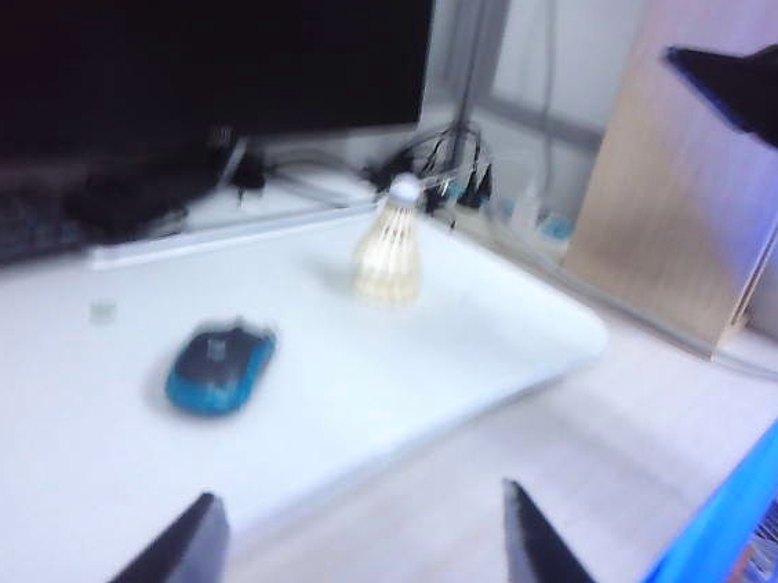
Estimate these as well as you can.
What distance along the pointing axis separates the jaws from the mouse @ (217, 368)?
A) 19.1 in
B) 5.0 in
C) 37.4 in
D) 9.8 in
D)
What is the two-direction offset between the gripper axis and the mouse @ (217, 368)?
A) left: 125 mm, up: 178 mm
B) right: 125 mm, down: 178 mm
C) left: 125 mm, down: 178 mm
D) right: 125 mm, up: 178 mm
C)
